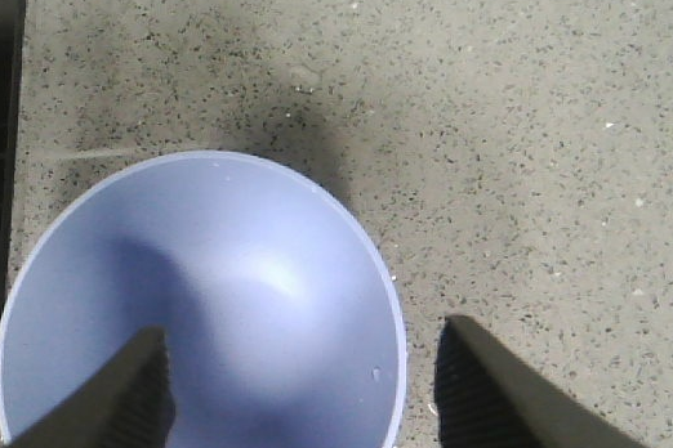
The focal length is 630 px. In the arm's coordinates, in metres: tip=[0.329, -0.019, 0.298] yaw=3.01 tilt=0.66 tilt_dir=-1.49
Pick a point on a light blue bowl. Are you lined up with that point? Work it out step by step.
Light blue bowl: pixel (217, 247)
Going straight down, the gripper lands at: (363, 372)
Gap right in the picture: about -0.068 m
Gap up in the picture: about 0.059 m
Picture right, in the arm's axes = (cos(yaw), sin(yaw)) = (cos(3.01), sin(3.01)) = (-0.991, 0.131)
Picture up, in the arm's axes = (-sin(yaw), cos(yaw)) = (-0.131, -0.991)
Move = gap right * picture right + gap up * picture up = -0.068 * (-0.991, 0.131) + 0.059 * (-0.131, -0.991) = (0.060, -0.067) m
Target = tip + move = (0.329, -0.019) + (0.060, -0.067) = (0.389, -0.086) m
Length of the move = sqrt(0.060^2 + (-0.067)^2) = 0.090 m
Lined up (within 0.02 m)? 0.090 >= 0.02, so no
